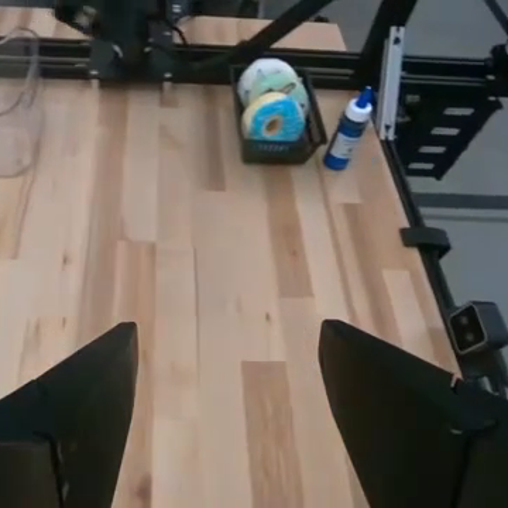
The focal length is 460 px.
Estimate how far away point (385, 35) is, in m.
0.649
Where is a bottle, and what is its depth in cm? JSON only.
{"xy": [354, 120], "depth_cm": 55.9}
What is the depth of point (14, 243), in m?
0.527
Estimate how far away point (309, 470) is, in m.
0.414
